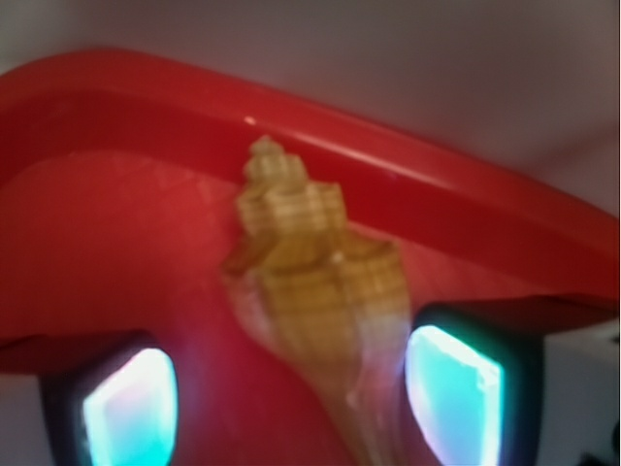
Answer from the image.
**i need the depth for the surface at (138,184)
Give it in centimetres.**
9.2

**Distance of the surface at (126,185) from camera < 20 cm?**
Yes.

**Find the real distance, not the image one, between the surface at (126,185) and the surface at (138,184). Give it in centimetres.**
0.3

